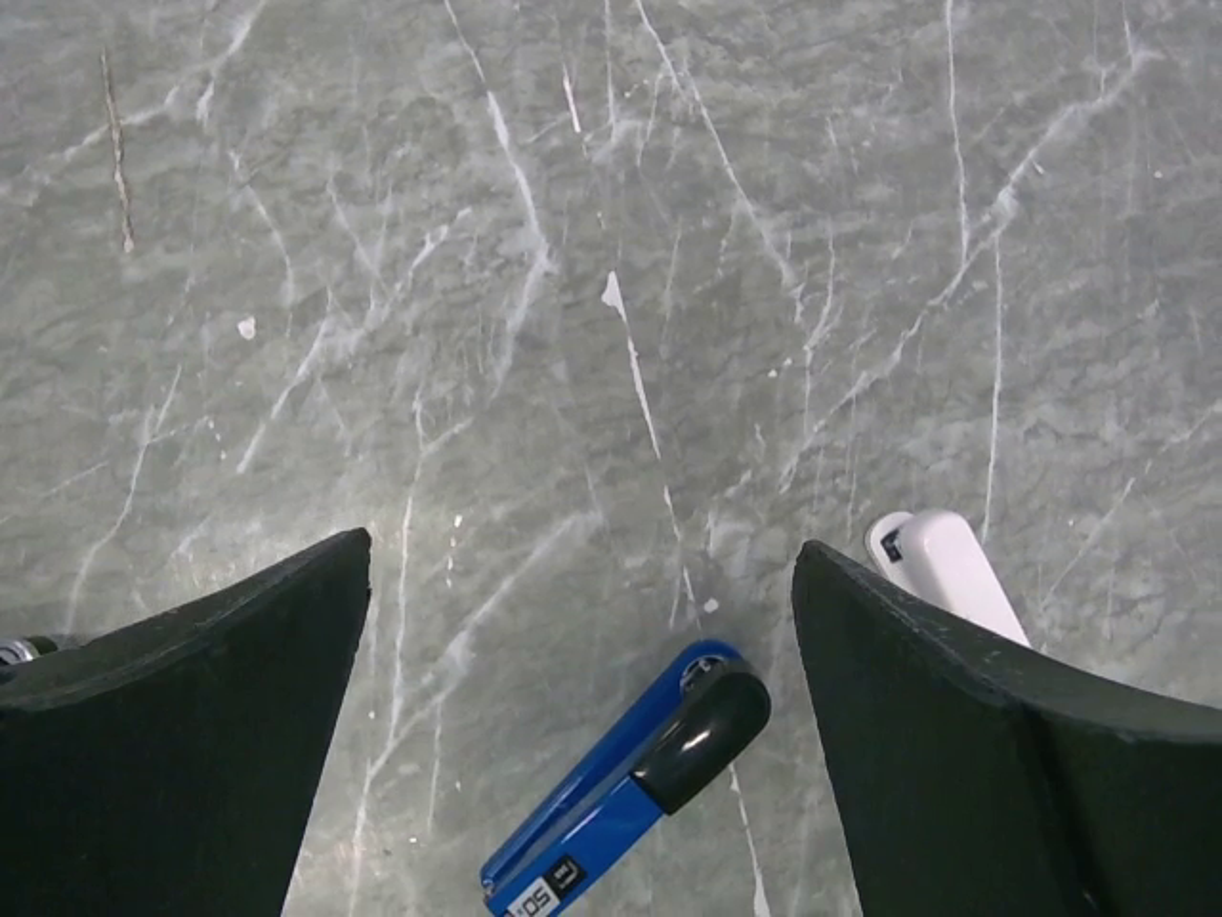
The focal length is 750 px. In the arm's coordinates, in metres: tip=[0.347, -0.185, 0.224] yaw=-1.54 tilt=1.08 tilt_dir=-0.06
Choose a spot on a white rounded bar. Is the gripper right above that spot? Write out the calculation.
White rounded bar: pixel (946, 570)
Where the gripper would land: (529, 584)
Offset right in the picture ≈ 0.180 m
Offset up in the picture ≈ 0.006 m
Picture right, in the arm's axes = (cos(yaw), sin(yaw)) = (cos(-1.54), sin(-1.54)) = (0.031, -1.000)
Picture up, in the arm's axes = (-sin(yaw), cos(yaw)) = (1.000, 0.031)
Move = offset right × picture right + offset up × picture up = 0.180 × (0.031, -1.000) + 0.006 × (1.000, 0.031) = (0.012, -0.180) m
New position = tip + move = (0.347, -0.185) + (0.012, -0.180) = (0.359, -0.365) m
Distance to move = √(0.012² + (-0.180)²) = 0.180 m
Lined up (within 0.02 m)? 0.180 ≥ 0.02, so no
